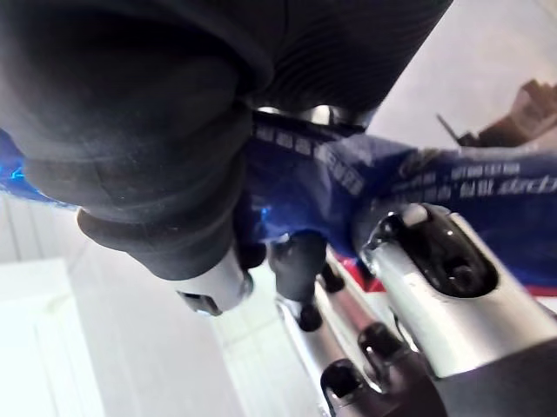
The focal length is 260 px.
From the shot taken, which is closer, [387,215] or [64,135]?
[64,135]

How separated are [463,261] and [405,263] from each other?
1.3cm

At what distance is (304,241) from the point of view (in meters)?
0.10

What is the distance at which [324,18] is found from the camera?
0.06 meters

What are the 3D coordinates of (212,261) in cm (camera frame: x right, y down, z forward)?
(-1.8, 1.3, 8.1)

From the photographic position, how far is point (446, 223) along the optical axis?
0.07 metres

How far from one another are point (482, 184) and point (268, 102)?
8.1cm

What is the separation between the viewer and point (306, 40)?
0.217 feet

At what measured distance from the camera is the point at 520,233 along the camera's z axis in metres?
0.09

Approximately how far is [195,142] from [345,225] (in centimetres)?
6.1

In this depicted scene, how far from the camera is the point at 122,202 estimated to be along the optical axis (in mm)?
57

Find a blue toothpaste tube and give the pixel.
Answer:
[365,174]

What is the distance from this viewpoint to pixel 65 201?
0.06 m

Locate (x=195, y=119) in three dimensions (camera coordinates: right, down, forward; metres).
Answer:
(-0.015, -0.020, 0.052)

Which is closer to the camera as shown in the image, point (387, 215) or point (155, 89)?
point (155, 89)

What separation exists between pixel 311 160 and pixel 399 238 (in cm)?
3.9

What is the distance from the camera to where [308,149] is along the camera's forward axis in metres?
0.09

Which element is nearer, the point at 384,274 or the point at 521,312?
the point at 521,312
